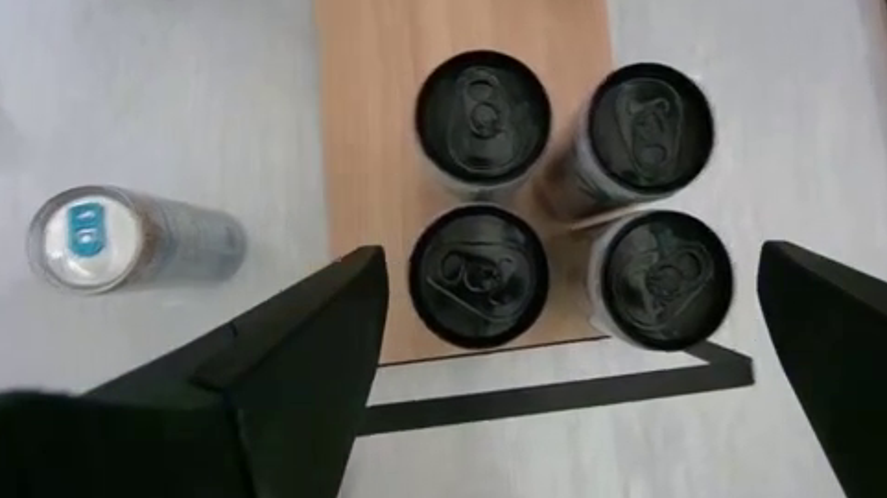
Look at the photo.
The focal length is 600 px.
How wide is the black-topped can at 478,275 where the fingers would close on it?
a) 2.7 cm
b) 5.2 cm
b)
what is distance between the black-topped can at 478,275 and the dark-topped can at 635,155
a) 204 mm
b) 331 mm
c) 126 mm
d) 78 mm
d)
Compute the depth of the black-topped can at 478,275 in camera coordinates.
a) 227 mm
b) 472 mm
a)
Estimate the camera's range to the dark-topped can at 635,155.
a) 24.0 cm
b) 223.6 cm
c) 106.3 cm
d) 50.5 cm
a)
